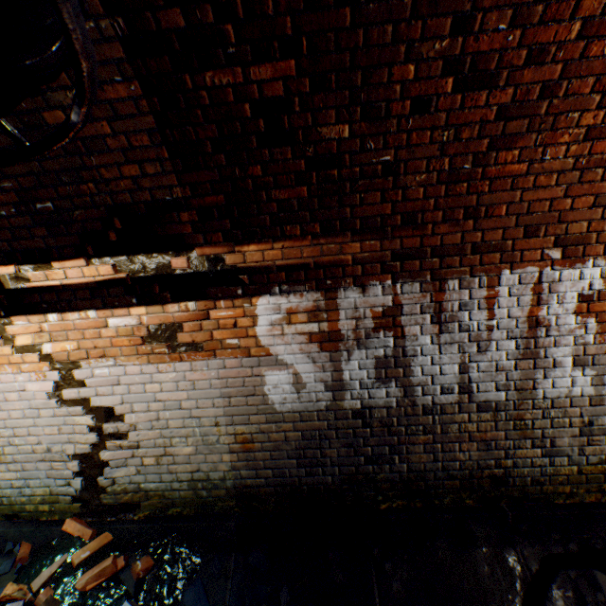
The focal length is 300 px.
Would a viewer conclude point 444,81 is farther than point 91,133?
No

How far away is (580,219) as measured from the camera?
2.30 m

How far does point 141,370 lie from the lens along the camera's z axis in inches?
110

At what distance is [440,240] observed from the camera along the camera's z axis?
94.3 inches

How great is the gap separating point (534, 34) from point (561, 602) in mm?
3927

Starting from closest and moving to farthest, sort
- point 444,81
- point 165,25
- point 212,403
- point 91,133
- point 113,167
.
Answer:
1. point 165,25
2. point 444,81
3. point 91,133
4. point 113,167
5. point 212,403

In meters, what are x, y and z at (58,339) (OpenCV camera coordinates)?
(-2.24, 0.33, 2.77)

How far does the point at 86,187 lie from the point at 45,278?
960mm

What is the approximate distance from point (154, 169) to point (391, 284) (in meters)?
2.00

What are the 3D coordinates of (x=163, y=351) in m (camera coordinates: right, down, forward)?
(-1.25, 0.43, 2.70)

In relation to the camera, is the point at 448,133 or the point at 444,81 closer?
the point at 444,81

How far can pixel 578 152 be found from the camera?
210 centimetres

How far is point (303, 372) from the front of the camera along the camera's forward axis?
8.89ft

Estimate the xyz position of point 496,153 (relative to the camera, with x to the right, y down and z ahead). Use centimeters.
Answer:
(135, -104, 211)

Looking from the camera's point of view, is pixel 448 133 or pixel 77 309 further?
pixel 77 309

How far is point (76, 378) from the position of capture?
280cm

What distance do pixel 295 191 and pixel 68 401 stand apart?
2.86 metres

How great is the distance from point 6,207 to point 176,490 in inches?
113

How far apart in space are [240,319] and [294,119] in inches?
62.1

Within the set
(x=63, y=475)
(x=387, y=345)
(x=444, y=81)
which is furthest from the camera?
(x=63, y=475)

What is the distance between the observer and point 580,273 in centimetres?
242

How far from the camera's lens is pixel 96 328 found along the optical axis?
8.95 ft

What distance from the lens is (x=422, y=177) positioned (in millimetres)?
2195
